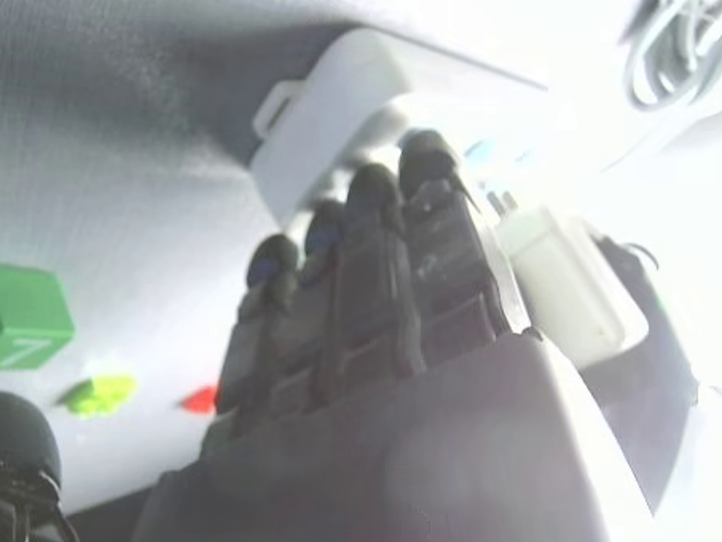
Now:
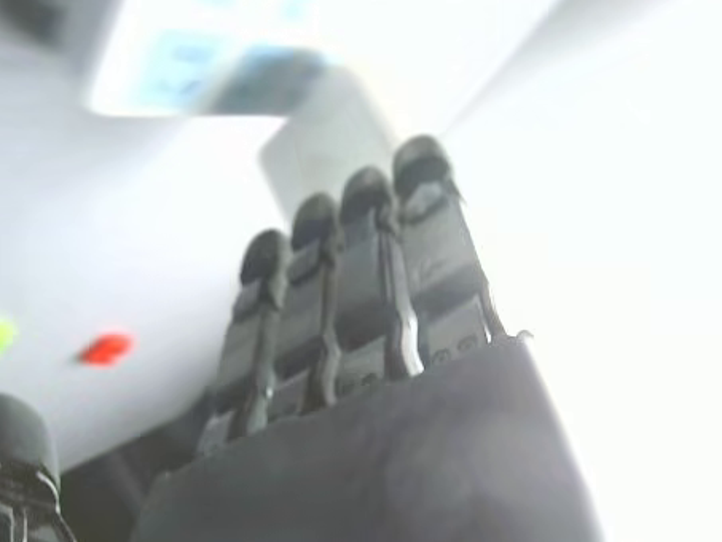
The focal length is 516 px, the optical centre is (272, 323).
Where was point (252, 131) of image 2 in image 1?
hidden
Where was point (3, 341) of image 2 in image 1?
[126, 392]
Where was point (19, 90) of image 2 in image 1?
[208, 201]
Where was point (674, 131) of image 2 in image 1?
out of view
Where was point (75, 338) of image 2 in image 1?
[180, 388]
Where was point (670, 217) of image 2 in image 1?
out of view
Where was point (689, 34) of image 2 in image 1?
out of view
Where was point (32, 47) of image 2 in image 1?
[230, 168]
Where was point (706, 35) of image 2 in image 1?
out of view
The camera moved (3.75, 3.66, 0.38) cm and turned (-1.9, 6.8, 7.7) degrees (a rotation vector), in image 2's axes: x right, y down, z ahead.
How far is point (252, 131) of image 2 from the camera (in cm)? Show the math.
In image 1: hidden, so can't triangulate
Estimated depth ~ 29.8 cm
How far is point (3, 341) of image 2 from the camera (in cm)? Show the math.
In image 1: (126, 392)
Lens distortion: small
With the camera's turn undone = (126, 392) rotated by (1.9, -6.8, -7.7) degrees = (68, 401)
Disparity in x = 68 - 3 = 65 px
Pixels from centre = 68 - 272 = -204 px
Depth = (focal length * move right - pixels from centre * move ahead) / disparity = (516 * 3.75 - (-204) * 0.38) / 65 = (1935 - (-77.52)) / 65 = 2012.52 / 65 = 31.0 cm
